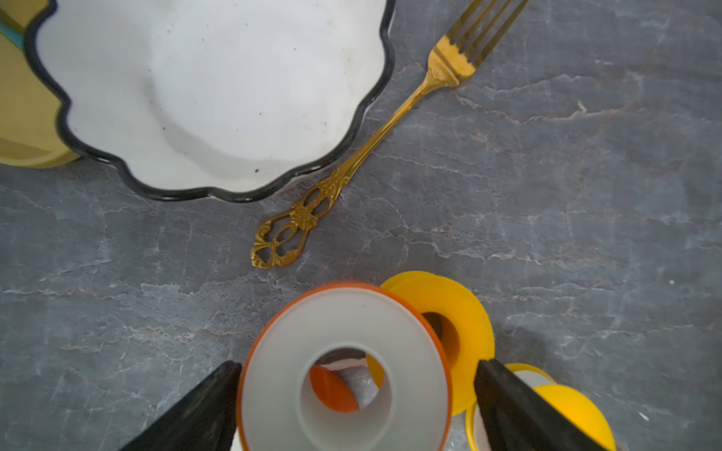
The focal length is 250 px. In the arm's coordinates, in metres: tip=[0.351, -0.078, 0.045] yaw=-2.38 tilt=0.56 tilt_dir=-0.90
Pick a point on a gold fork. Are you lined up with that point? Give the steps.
Gold fork: pixel (457, 55)
Where the gripper would land: (354, 334)
Offset right in the picture ≈ 0.059 m
Offset up in the picture ≈ 0.146 m
Picture right, in the arm's axes = (cos(yaw), sin(yaw)) = (cos(-2.38), sin(-2.38)) = (-0.724, -0.690)
Picture up, in the arm's axes = (-sin(yaw), cos(yaw)) = (0.690, -0.724)
Move = offset right × picture right + offset up × picture up = 0.059 × (-0.724, -0.690) + 0.146 × (0.690, -0.724) = (0.058, -0.146) m
New position = tip + move = (0.351, -0.078) + (0.058, -0.146) = (0.409, -0.224) m
Length of the move = √(0.058² + (-0.146)²) = 0.157 m
Lined up (within 0.02 m)? 0.157 ≥ 0.02, so no
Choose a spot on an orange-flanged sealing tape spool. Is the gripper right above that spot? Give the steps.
Orange-flanged sealing tape spool: pixel (344, 315)
Where the gripper would land: (354, 334)
Offset right in the picture ≈ -0.005 m
Offset up in the picture ≈ 0.021 m
Picture right, in the arm's axes = (cos(yaw), sin(yaw)) = (cos(-2.38), sin(-2.38)) = (-0.724, -0.690)
Picture up, in the arm's axes = (-sin(yaw), cos(yaw)) = (0.690, -0.724)
Move = offset right × picture right + offset up × picture up = -0.005 × (-0.724, -0.690) + 0.021 × (0.690, -0.724) = (0.018, -0.012) m
New position = tip + move = (0.351, -0.078) + (0.018, -0.012) = (0.369, -0.090) m
Length of the move = √(0.018² + (-0.012)²) = 0.022 m
Lined up (within 0.02 m)? 0.022 ≥ 0.02, so no
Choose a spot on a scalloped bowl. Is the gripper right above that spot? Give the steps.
Scalloped bowl: pixel (219, 96)
Where the gripper would land: (354, 334)
Offset right in the picture ≈ -0.071 m
Offset up in the picture ≈ 0.118 m
Picture right, in the arm's axes = (cos(yaw), sin(yaw)) = (cos(-2.38), sin(-2.38)) = (-0.724, -0.690)
Picture up, in the arm's axes = (-sin(yaw), cos(yaw)) = (0.690, -0.724)
Move = offset right × picture right + offset up × picture up = -0.071 × (-0.724, -0.690) + 0.118 × (0.690, -0.724) = (0.133, -0.036) m
New position = tip + move = (0.351, -0.078) + (0.133, -0.036) = (0.484, -0.114) m
Length of the move = √(0.133² + (-0.036)²) = 0.138 m
Lined up (within 0.02 m)? 0.138 ≥ 0.02, so no
